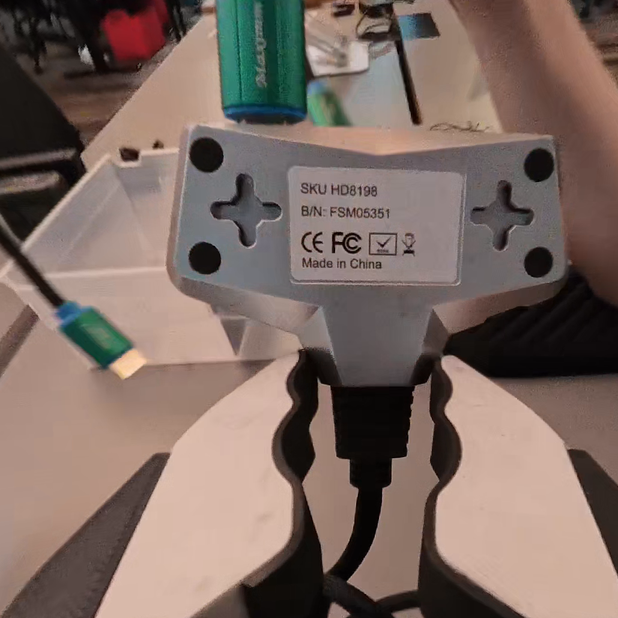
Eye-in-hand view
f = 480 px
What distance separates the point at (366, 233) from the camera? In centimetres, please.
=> 12
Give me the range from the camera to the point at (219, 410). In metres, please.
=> 0.11
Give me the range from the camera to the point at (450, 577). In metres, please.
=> 0.06
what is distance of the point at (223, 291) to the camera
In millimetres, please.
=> 122
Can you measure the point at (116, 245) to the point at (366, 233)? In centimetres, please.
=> 46
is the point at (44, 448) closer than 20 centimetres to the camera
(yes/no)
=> No.
